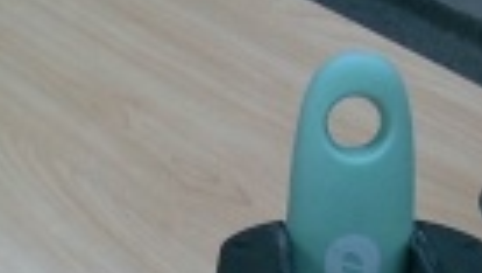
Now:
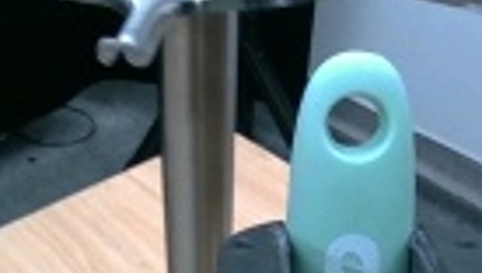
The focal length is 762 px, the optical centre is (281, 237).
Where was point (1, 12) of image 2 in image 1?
out of view
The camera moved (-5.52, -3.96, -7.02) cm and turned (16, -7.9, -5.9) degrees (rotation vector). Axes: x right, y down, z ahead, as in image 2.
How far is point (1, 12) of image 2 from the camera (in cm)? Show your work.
Same point in image 1: out of view, so can't triangulate
Depth ≈ 163.6 cm
